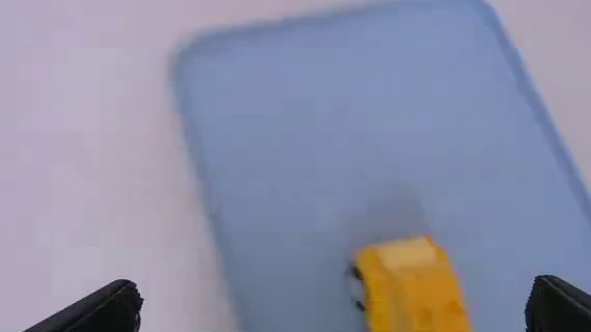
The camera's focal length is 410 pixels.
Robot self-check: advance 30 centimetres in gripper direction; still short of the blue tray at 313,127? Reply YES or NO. NO.
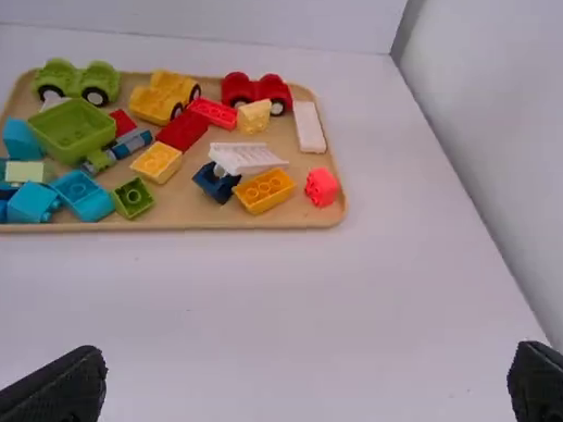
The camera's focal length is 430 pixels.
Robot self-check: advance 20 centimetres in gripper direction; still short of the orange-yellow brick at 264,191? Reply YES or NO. YES.
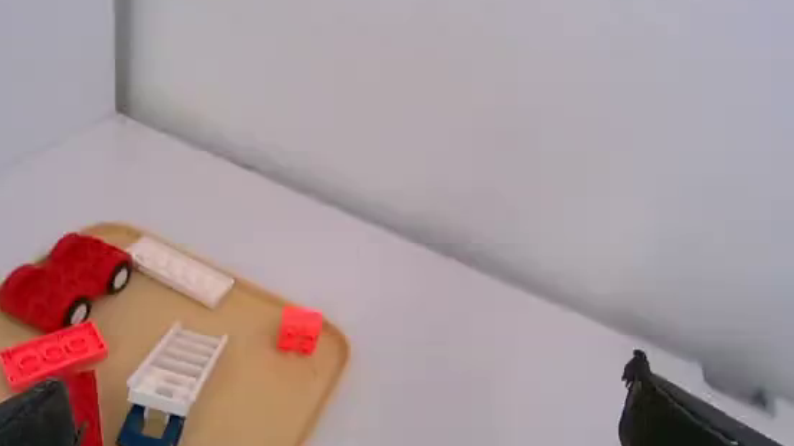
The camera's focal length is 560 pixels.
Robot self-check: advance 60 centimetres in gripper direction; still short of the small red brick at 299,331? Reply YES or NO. NO.
